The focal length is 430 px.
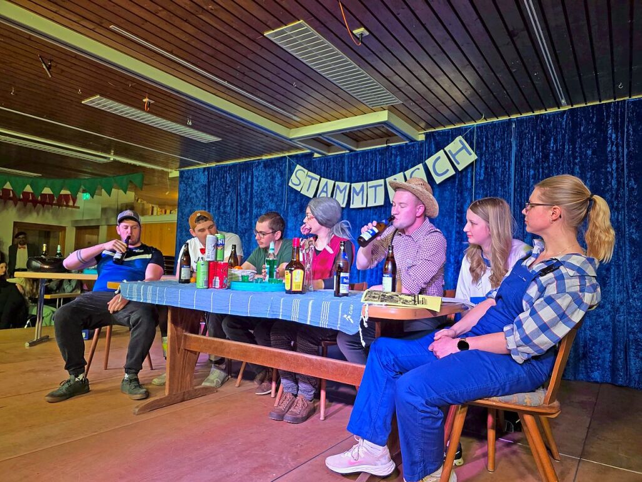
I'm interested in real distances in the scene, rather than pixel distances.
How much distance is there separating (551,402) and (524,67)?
9.51ft

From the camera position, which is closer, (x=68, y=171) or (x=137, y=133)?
(x=137, y=133)

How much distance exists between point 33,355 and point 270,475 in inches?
126

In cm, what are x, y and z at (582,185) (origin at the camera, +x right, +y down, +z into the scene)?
(96, -21, 158)

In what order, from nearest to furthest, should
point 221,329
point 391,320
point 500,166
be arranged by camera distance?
point 391,320
point 221,329
point 500,166

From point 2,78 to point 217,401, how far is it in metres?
3.66

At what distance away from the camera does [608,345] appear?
375cm

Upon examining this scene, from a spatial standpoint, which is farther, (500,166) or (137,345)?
(500,166)

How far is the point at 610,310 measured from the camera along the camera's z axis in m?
3.75

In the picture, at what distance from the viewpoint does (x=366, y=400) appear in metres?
1.67

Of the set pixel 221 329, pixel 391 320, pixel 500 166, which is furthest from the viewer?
pixel 500 166

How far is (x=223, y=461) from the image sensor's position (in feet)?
6.07

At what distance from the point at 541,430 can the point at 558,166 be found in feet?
9.09

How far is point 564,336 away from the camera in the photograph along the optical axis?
1442 millimetres

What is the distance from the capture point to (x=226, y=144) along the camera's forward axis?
19.4 ft

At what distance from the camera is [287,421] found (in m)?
2.32

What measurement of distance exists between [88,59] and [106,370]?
2.53 m

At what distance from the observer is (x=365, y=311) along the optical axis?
1549 millimetres

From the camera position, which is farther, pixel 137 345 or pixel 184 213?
pixel 184 213

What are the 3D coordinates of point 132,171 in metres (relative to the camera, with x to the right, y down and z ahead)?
(-3.43, -1.26, 7.81)

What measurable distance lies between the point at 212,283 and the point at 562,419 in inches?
88.5

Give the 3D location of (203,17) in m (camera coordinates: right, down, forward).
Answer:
(-0.81, -1.54, 2.96)

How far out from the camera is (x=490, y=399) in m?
1.50
